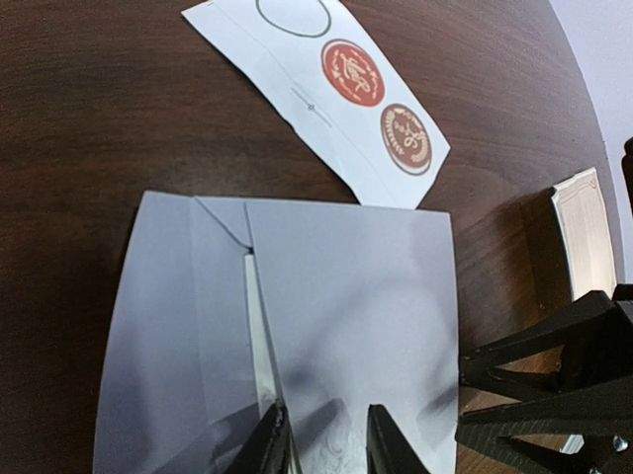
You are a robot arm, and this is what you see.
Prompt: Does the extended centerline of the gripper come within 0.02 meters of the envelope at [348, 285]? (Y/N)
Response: N

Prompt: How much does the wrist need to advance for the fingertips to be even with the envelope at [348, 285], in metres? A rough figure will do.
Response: ~0.03 meters

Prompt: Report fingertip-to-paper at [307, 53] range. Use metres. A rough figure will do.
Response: ~0.13 meters

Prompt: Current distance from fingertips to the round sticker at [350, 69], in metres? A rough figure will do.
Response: ~0.13 meters

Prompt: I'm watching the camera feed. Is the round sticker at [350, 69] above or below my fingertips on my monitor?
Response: above

